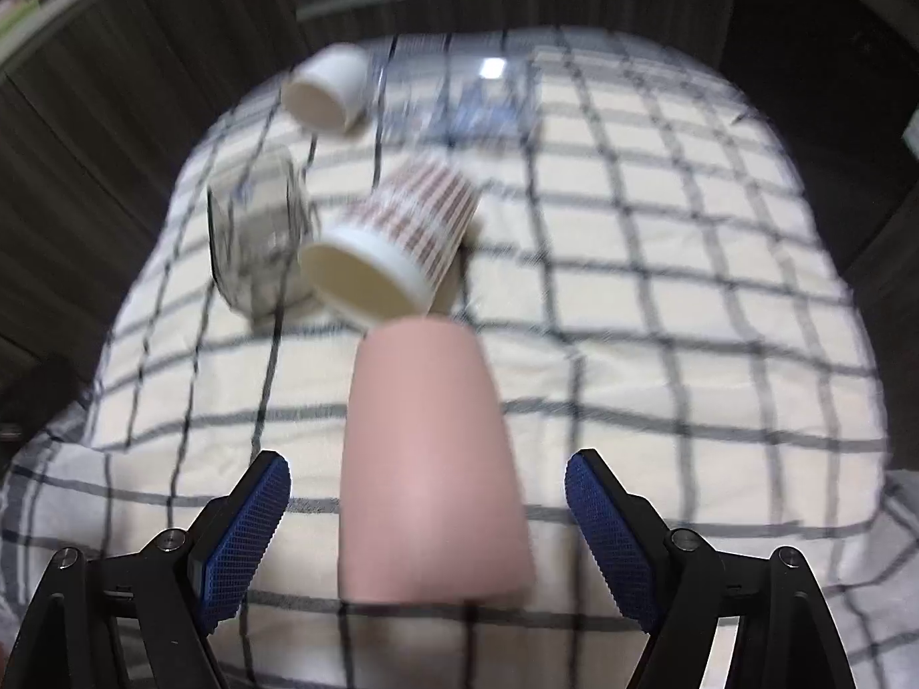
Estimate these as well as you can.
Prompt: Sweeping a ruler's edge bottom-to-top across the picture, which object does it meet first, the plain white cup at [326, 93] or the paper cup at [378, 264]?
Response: the paper cup

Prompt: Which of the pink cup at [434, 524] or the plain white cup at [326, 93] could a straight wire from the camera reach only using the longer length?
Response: the plain white cup

